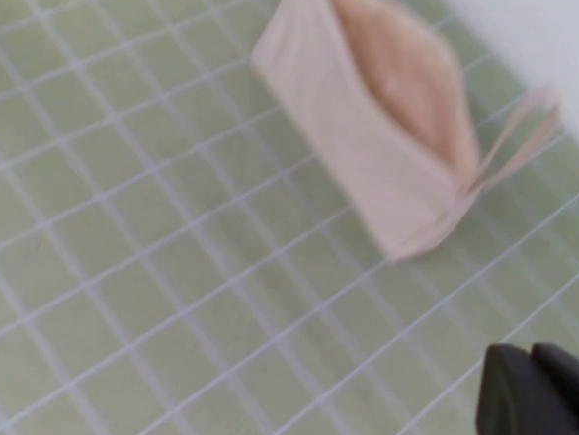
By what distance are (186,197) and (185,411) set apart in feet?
0.47

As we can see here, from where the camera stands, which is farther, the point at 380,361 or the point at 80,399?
the point at 380,361

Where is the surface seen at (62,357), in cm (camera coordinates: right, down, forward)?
(-13.5, 8.3, 35.3)

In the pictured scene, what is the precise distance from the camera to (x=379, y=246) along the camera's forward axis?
441mm

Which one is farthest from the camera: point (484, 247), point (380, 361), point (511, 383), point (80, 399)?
point (484, 247)

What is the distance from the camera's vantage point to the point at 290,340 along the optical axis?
395 millimetres

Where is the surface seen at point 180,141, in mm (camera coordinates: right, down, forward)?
(-79, -55, 431)

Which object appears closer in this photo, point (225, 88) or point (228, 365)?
point (228, 365)

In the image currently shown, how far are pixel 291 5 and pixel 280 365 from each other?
0.24m

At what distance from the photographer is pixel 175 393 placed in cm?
36.2

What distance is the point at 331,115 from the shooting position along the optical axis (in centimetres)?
42.3

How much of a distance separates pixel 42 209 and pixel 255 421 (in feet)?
0.63

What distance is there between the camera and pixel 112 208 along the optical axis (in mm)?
401

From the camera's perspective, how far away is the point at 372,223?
0.43 metres

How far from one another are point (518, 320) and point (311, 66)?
0.799 ft

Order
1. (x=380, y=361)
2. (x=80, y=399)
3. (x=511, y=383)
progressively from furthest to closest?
(x=380, y=361), (x=80, y=399), (x=511, y=383)

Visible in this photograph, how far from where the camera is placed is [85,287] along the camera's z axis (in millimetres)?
375

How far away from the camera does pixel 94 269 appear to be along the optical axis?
1.249 feet

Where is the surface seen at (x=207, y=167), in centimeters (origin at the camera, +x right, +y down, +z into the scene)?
(-5.9, -3.6, 43.0)

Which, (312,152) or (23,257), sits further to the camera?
(312,152)

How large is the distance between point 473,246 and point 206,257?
0.692ft

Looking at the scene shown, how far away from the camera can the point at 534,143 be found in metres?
0.53

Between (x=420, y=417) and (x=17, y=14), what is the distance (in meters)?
0.40
